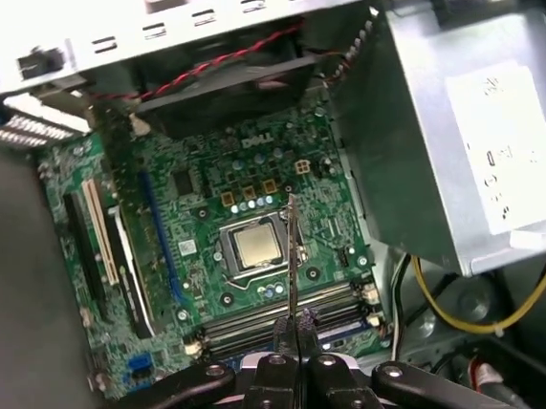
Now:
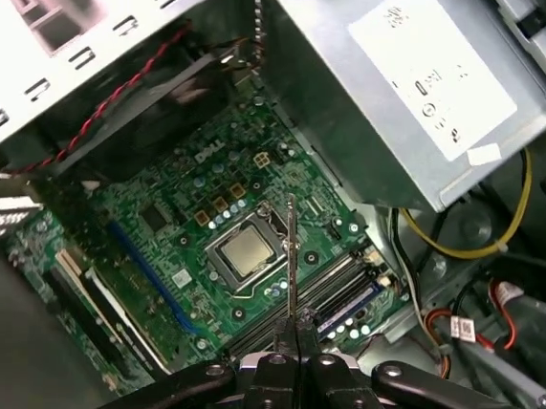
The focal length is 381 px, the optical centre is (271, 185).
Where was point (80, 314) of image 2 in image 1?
[83, 245]
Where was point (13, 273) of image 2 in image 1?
[36, 184]
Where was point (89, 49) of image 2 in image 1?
[212, 12]
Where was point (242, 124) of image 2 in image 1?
[296, 127]
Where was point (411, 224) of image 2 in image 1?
[419, 277]
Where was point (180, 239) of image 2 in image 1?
[199, 211]
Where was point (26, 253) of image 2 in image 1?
[54, 170]
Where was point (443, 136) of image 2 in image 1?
[494, 209]
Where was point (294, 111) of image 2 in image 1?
[348, 133]
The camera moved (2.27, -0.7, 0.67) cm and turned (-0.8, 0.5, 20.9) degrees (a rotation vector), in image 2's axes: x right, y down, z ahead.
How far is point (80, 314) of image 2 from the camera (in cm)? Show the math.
In image 1: (83, 245)
Lens distortion: small
With the camera's turn undone = (83, 245) rotated by (0.8, -0.5, -20.9) degrees = (112, 304)
Disparity in x = 112 − 80 = 32 px
Pixels from centre = 112 − 271 = -159 px
Depth = (focal length × move right − pixels from centre × move ahead) / disparity = (381 × 2.27 − (-159) × 0.67) / 32 = (864.87 − (-106.53)) / 32 = 971.4 / 32 = 30.4 cm
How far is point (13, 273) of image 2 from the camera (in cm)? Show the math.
In image 1: (36, 184)
Lens distortion: small
With the camera's turn undone = (36, 184) rotated by (0.8, -0.5, -20.9) degrees = (46, 264)
Disparity in x = 46 − 13 = 33 px
Pixels from centre = 46 − 271 = -225 px
Depth = (focal length × move right − pixels from centre × move ahead) / disparity = (381 × 2.27 − (-225) × 0.67) / 33 = (864.87 − (-150.75)) / 33 = 1015.62 / 33 = 30.8 cm
